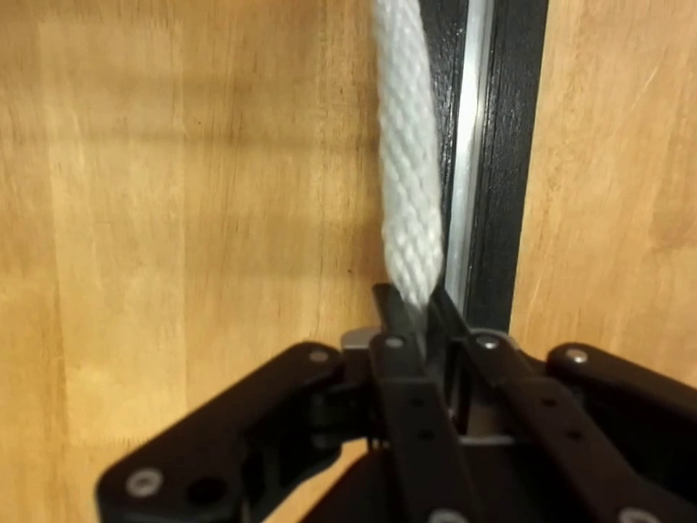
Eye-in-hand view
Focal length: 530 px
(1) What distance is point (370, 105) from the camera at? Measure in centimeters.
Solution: about 32.0 cm
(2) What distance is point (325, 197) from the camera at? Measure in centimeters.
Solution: about 33.1 cm
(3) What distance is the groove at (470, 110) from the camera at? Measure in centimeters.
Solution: about 27.5 cm
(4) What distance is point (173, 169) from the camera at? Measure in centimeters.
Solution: about 31.2 cm
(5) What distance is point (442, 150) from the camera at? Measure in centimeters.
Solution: about 27.6 cm
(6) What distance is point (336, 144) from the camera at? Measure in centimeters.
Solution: about 32.3 cm
